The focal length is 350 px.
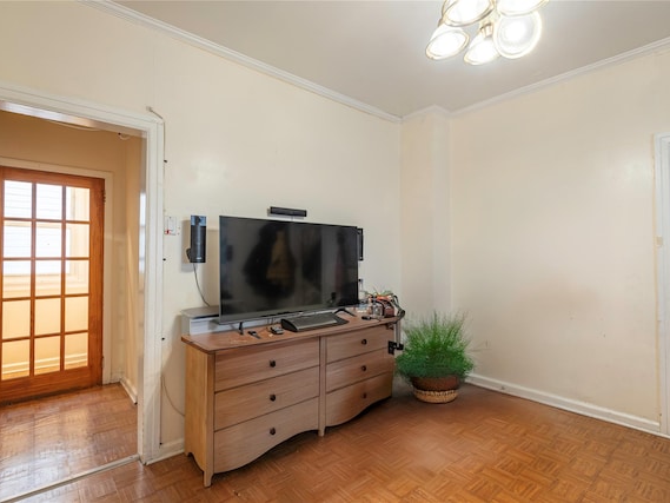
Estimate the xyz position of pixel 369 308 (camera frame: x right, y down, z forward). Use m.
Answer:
(0.31, 0.50, 3.15)

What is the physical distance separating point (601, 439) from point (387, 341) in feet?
5.42

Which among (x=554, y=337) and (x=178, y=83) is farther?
(x=554, y=337)

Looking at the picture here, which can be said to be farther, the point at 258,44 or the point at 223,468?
the point at 258,44

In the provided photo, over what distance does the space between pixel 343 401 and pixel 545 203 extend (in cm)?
244

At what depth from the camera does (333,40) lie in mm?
2570

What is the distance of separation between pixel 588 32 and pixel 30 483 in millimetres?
4520

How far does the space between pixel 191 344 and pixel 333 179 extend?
1956 millimetres

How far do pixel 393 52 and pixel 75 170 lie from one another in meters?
3.18

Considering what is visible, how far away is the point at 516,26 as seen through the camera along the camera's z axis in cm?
176

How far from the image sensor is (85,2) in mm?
2171

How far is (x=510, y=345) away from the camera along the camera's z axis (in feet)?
10.9

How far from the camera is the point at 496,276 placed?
3423 millimetres

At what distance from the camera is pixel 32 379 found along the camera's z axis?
133 inches

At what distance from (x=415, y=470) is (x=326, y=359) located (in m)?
0.89

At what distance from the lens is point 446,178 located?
3.79m

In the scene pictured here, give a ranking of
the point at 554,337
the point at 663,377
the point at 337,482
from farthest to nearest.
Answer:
the point at 554,337
the point at 663,377
the point at 337,482

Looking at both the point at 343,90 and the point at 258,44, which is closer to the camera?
the point at 258,44

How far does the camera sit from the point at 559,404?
2.96m

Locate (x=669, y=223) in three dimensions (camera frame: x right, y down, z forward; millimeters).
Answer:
(2389, -201, 2420)

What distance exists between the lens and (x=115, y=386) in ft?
12.0

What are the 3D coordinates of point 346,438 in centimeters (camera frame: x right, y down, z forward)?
(9, 134, 253)

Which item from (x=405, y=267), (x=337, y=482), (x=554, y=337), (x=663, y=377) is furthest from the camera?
(x=405, y=267)
